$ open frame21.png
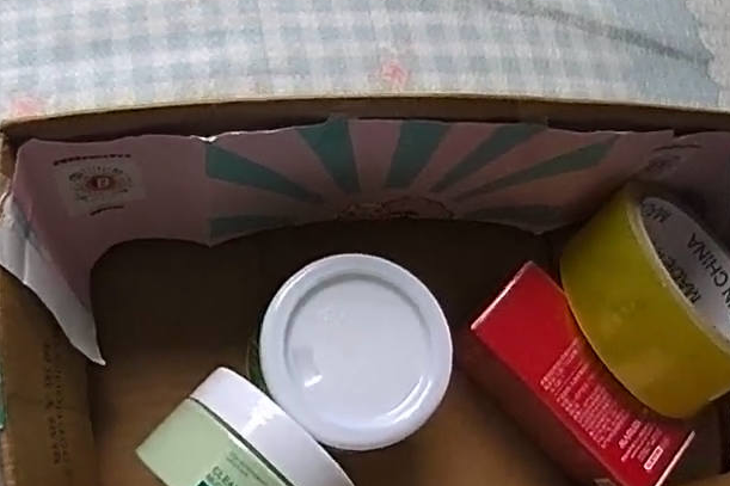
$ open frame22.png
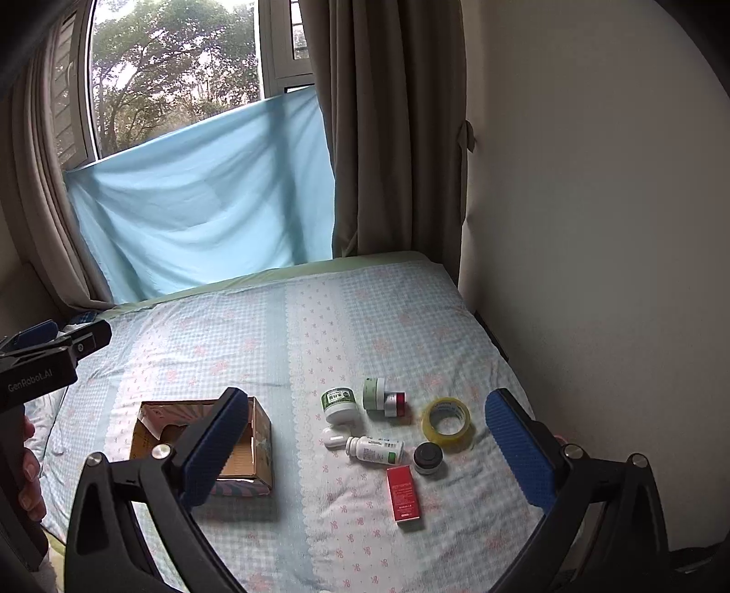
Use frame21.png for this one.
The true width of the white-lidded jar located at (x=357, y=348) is 2.7 inches.
